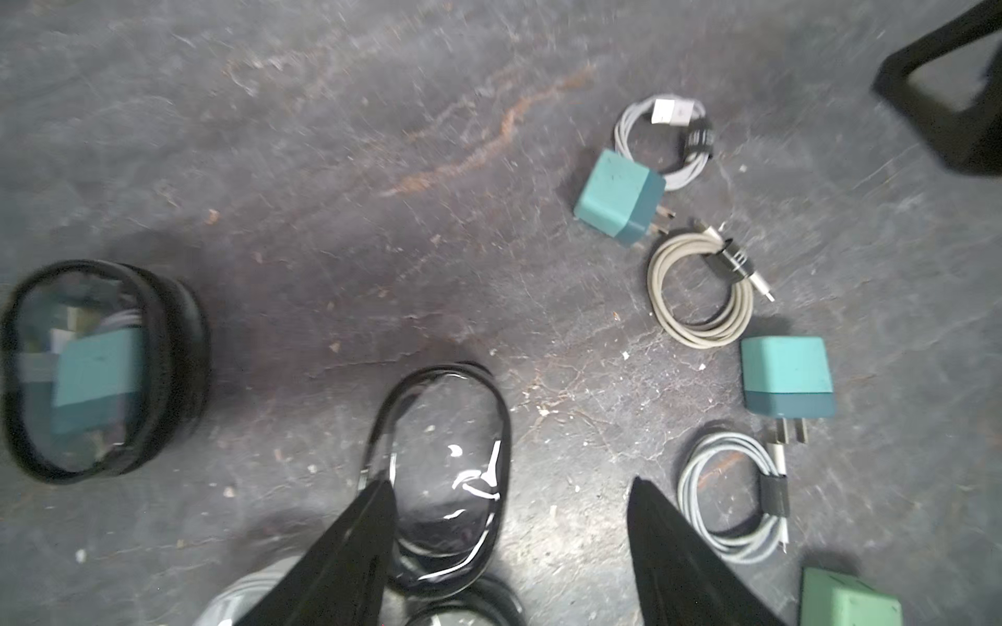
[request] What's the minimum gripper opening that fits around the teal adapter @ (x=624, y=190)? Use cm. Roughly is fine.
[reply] 5 cm.
